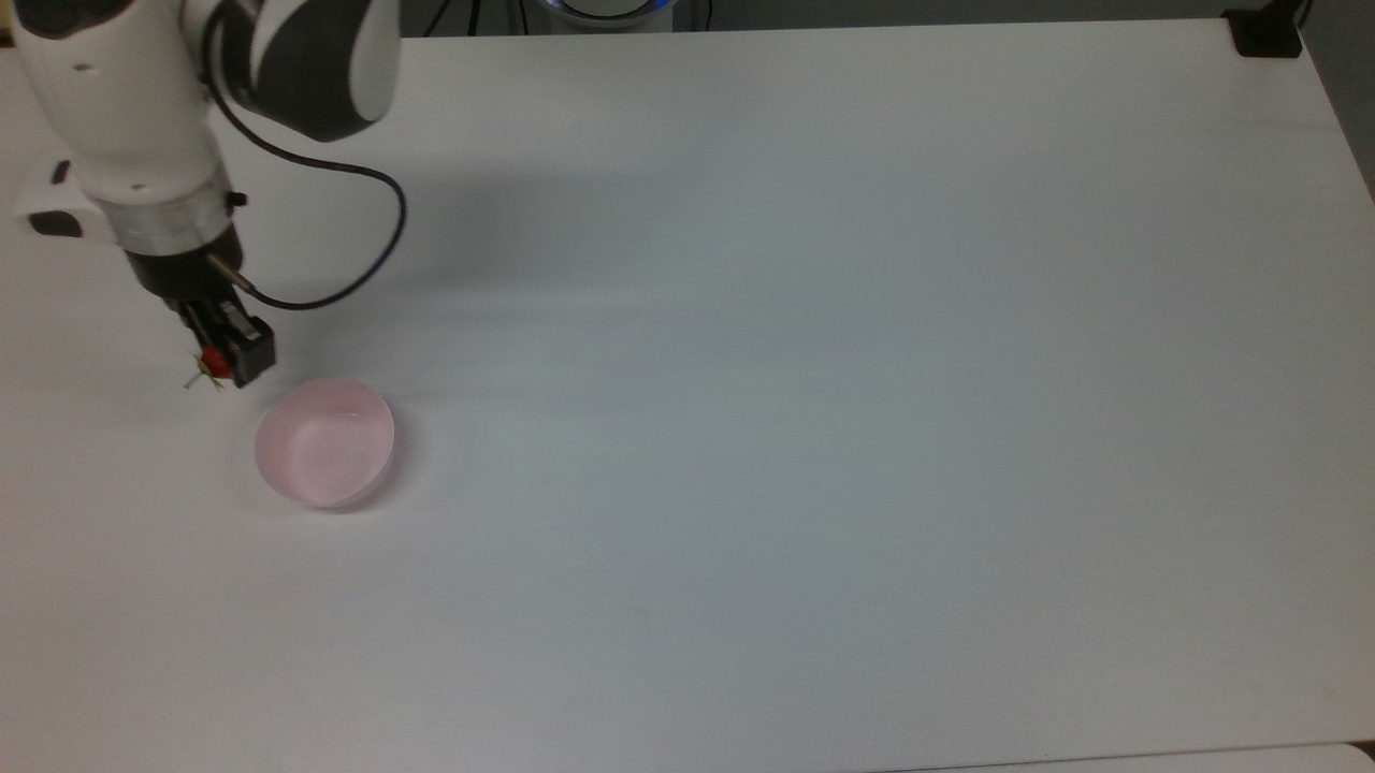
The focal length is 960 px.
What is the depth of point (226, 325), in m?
0.749
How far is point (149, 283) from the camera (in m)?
0.672
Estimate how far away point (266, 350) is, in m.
0.743
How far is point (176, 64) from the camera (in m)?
0.558
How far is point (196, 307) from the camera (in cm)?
71.3
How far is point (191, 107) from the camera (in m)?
0.581
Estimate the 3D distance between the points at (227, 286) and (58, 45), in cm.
21.7
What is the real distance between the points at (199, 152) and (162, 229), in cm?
5.6
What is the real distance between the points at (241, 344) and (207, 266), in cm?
6.3
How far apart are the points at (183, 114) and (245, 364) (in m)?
0.220
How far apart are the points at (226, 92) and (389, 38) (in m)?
0.110
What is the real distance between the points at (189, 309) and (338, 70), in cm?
24.2
